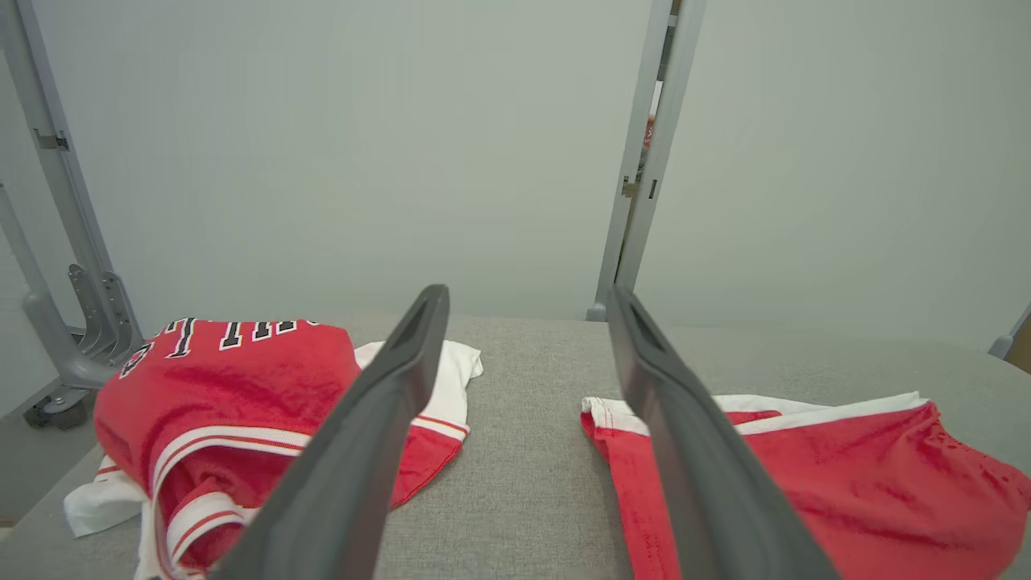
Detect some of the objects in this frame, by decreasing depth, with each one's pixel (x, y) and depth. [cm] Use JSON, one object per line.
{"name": "white whiteboard", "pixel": [860, 168], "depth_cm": 69.9}
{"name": "white whiteboard", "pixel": [239, 159], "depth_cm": 66.7}
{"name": "red jersey", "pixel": [205, 419], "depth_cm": 22.7}

